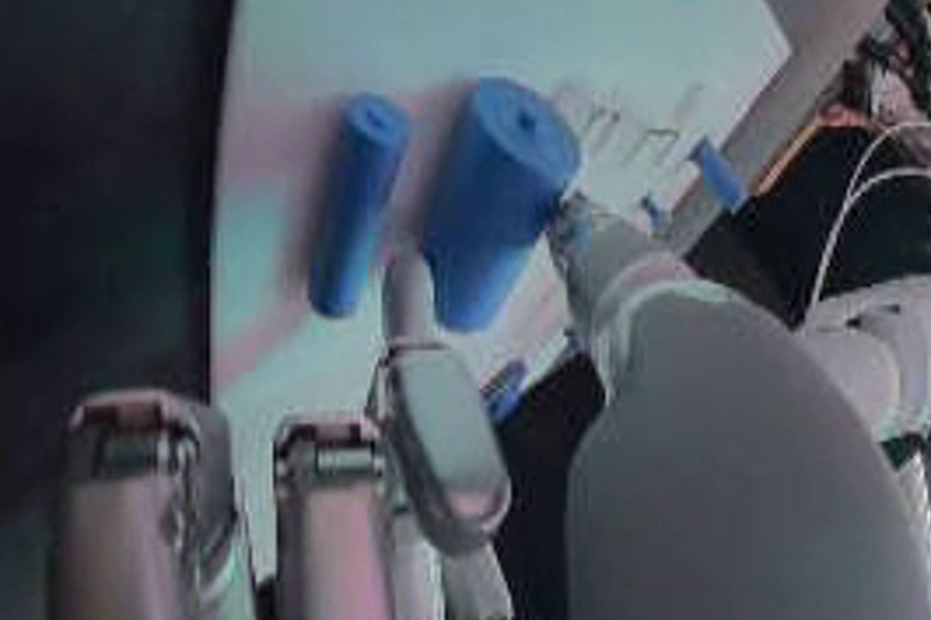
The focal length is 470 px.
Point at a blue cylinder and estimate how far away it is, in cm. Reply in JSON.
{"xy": [369, 152], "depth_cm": 8.9}
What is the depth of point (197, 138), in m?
0.07
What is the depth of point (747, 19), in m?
0.21
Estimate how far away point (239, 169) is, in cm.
8.4
